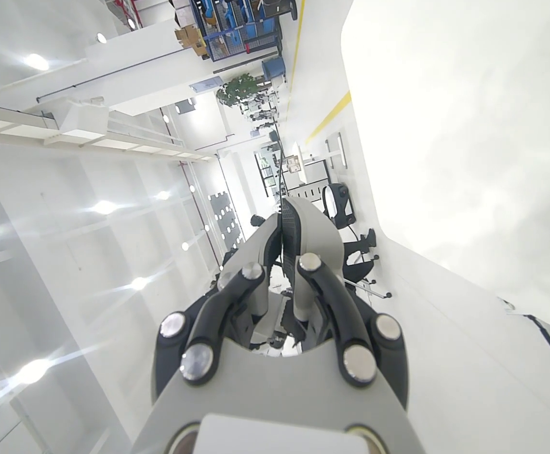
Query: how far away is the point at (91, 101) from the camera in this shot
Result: The point at (91, 101) appears at a camera distance of 441.5 cm.
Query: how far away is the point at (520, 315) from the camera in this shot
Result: The point at (520, 315) appears at a camera distance of 106.5 cm.
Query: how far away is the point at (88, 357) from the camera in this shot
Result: The point at (88, 357) appears at a camera distance of 388.9 cm.
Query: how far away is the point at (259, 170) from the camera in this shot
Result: The point at (259, 170) appears at a camera distance of 745.6 cm.
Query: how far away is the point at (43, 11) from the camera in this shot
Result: The point at (43, 11) appears at a camera distance of 366.0 cm.
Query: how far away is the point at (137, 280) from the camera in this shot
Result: The point at (137, 280) appears at a camera distance of 499.9 cm.
